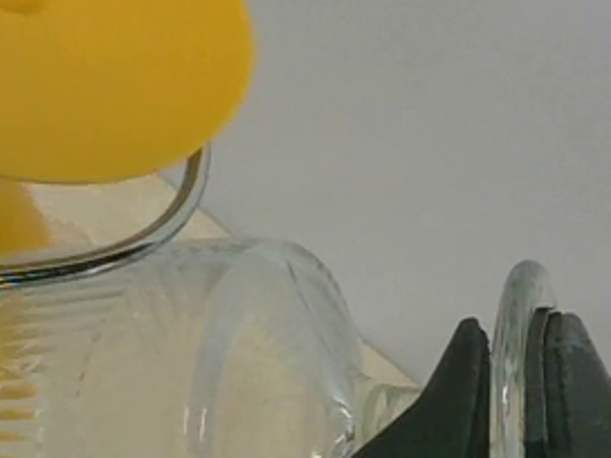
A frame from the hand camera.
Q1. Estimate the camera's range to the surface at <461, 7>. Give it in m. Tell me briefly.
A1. It's roughly 0.490 metres from the lens.

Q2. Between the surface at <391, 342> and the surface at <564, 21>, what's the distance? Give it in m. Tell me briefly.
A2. Straight line: 0.344 metres.

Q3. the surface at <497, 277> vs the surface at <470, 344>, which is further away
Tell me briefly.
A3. The surface at <497, 277> is farther.

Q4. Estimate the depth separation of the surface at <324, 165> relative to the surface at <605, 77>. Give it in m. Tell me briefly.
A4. by 0.106 metres

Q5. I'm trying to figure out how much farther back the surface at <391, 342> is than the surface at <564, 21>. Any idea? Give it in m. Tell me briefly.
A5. Something like 0.276 metres.

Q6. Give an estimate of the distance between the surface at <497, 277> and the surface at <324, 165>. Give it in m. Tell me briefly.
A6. About 0.150 metres.

